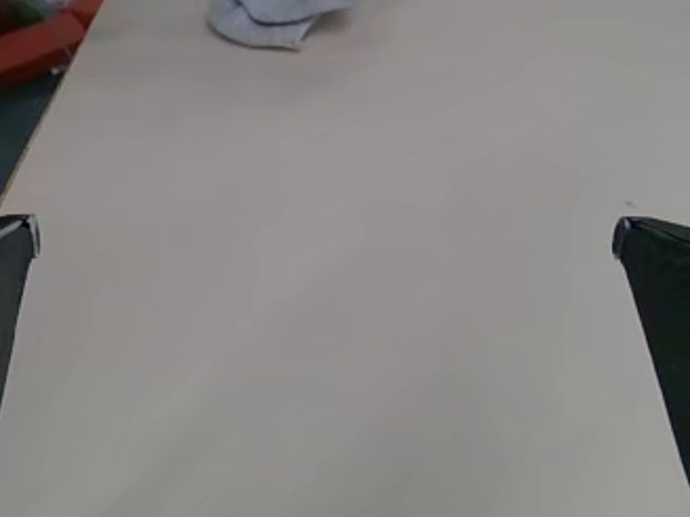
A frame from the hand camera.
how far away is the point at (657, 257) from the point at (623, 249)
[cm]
1.2 cm.
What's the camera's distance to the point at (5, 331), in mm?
93 mm.
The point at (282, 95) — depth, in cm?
40.7 cm.
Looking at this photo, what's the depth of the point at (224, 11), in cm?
46.0 cm.
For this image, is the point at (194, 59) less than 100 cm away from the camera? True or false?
True.
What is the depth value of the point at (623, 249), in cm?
11.1 cm.
